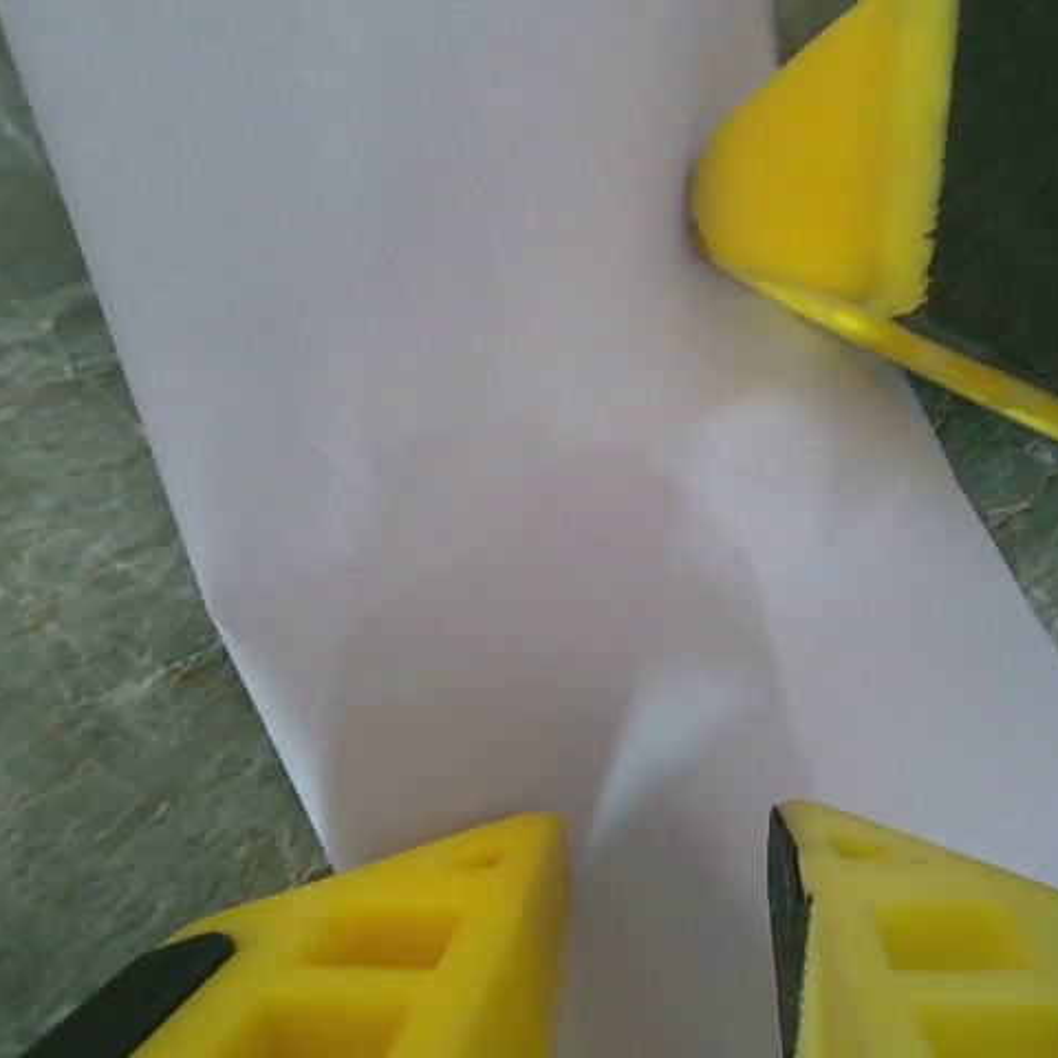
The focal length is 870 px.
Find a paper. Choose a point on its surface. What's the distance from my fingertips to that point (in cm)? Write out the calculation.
Where the fingertips would meet: at (663, 852), depth: about 9.4 cm
Paper: at (563, 530), depth: about 10.6 cm
Forward = object depth - fingertip depth = 10.6 - 9.4 = 1.2 cm
Right of the fingertips: about -1.2 cm
Down from the fingertips: about -3.5 cm
Straight-line distance = sqrt(forward^2 + right^2 + down^2) = sqrt(1.2^2 + (-1.2)^2 + (-3.5)^2) = 3.9 cm
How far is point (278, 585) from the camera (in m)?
0.09
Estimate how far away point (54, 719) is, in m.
0.08
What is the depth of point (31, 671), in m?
0.08
